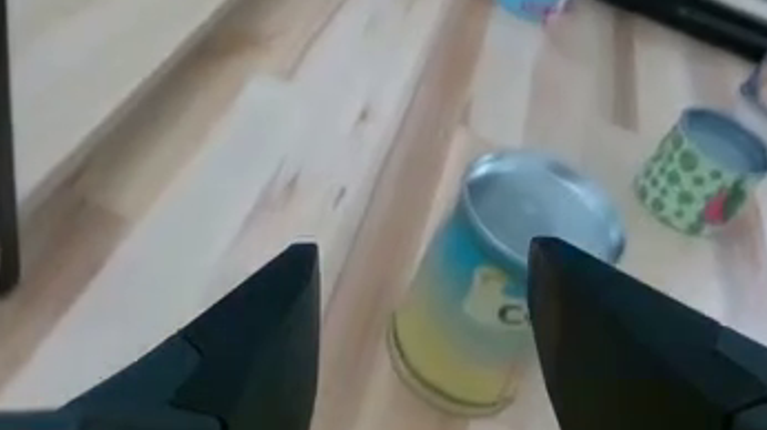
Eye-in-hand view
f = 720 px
how far is the hand from the can at [506, 284] at the finger tips
(Unit: millimeters) Roughly is fine. Number only.
Answer:
162
